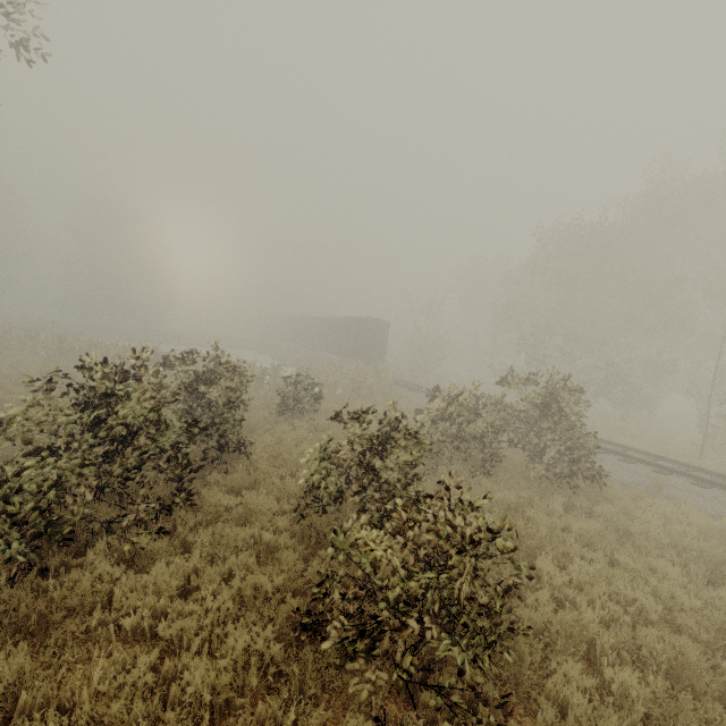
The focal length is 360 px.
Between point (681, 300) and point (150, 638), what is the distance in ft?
89.7

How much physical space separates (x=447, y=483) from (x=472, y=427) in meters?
6.93

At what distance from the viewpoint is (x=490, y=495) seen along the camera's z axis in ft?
28.6

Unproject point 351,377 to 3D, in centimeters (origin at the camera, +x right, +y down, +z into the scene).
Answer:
(-76, 90, 2314)

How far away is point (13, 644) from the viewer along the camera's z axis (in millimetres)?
4141

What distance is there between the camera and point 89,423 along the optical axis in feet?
17.5

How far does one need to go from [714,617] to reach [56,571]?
30.8 feet

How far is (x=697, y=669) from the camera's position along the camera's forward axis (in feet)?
15.1

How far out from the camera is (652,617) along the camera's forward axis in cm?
538

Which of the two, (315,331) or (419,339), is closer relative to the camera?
(419,339)

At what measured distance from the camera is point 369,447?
634cm

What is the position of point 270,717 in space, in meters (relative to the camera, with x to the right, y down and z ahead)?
(-0.90, 3.44, 3.52)

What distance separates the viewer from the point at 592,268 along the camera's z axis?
73.5ft

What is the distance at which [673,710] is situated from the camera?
3877mm

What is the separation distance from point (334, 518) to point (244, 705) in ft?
13.0

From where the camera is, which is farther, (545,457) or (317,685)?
(545,457)

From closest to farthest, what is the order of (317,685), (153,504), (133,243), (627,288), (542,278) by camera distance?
(317,685), (153,504), (627,288), (542,278), (133,243)

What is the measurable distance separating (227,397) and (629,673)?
8838mm

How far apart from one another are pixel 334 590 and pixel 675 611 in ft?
17.6

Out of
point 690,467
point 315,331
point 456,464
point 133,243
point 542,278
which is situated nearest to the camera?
point 456,464

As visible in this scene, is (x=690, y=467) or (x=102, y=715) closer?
(x=102, y=715)
